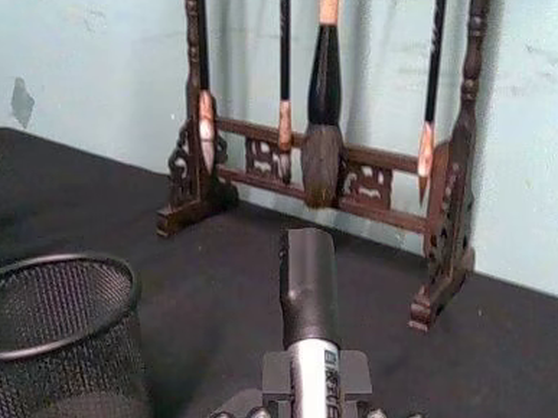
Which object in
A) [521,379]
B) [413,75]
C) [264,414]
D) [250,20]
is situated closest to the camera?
[264,414]

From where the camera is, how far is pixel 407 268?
0.472m

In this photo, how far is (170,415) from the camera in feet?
1.066

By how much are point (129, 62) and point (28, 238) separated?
0.249m

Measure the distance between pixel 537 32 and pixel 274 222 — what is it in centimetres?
28.5

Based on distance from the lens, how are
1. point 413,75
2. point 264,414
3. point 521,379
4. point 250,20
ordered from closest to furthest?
point 264,414
point 521,379
point 413,75
point 250,20

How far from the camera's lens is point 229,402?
32.8cm

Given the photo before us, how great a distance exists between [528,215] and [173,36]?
40.1cm

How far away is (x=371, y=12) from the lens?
449 mm

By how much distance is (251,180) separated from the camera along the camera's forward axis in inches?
19.94

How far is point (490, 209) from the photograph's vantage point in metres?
0.443

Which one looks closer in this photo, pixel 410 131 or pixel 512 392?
pixel 512 392

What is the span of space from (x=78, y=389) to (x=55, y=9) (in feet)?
2.026

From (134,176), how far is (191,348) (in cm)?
34.5

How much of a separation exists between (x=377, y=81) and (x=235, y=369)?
25.7cm

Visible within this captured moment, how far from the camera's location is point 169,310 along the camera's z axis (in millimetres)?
422

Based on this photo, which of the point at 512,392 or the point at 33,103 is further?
the point at 33,103

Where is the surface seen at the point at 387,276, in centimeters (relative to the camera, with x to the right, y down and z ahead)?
(8.8, 5.4, 46.3)

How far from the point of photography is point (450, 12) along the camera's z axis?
414 mm

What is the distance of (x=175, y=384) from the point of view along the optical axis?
1.143ft

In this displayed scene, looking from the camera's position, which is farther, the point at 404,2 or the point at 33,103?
the point at 33,103

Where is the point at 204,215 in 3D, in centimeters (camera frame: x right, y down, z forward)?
(-7.4, 0.6, 56.3)

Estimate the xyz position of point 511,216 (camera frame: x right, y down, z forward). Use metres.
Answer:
(0.179, 0.006, 0.435)
